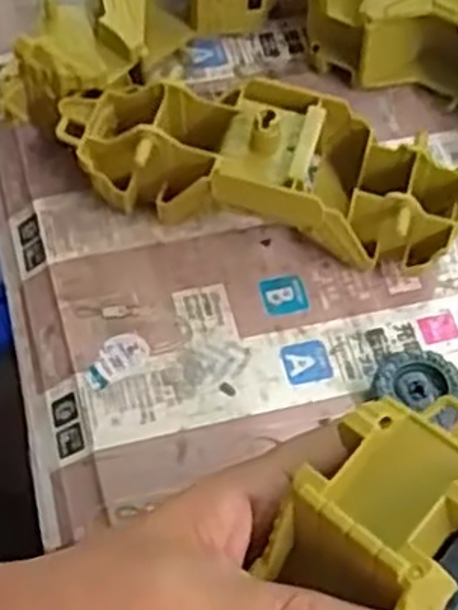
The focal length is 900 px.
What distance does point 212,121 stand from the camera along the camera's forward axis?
41.6 cm

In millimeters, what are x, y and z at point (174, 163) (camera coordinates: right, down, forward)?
(-22, -59, 401)

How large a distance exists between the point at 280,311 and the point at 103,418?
9.2cm

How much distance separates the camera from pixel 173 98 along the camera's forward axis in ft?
1.347

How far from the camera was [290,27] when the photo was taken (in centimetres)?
51.3

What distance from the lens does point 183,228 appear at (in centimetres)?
42.9

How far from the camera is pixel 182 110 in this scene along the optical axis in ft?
1.358

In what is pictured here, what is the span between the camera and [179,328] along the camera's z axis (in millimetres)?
401

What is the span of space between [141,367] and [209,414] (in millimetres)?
37

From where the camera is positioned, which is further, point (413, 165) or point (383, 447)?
point (413, 165)

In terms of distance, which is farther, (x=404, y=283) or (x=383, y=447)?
(x=404, y=283)

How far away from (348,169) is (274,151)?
0.046 meters

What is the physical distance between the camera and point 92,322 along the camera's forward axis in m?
0.404

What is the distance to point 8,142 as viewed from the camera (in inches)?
18.35

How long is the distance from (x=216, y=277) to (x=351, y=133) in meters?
0.088

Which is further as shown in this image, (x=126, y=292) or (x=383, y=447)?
(x=126, y=292)

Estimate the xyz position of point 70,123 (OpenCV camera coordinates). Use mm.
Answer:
(-68, -78, 414)

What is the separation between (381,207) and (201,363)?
0.332 ft

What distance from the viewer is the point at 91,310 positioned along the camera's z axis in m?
0.407

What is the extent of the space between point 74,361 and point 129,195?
0.081 metres

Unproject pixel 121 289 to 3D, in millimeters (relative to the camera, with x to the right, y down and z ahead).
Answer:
(-47, -6, 411)
